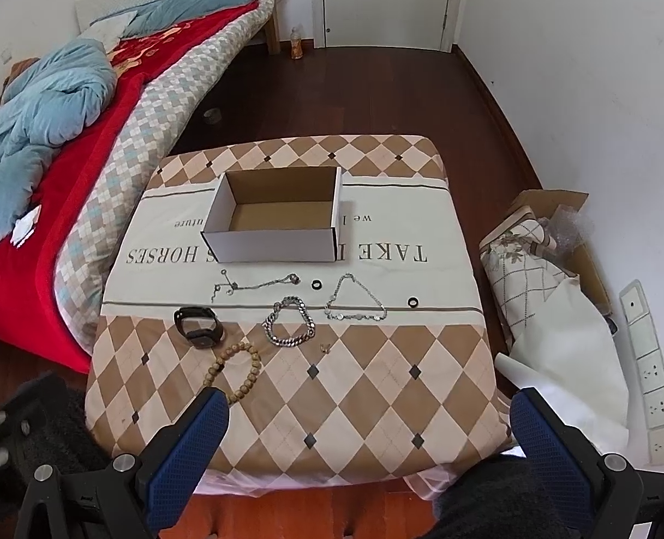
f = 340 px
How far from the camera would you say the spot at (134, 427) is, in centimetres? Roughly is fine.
Roughly 35 cm from the viewpoint.

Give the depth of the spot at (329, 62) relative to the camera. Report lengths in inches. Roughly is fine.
Maybe 71 in.

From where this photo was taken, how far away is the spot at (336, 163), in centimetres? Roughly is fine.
It's roughly 58 cm from the lens.

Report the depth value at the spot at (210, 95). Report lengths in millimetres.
It's 1672 mm away.

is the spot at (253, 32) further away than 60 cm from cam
Yes.

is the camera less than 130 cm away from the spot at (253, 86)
No.

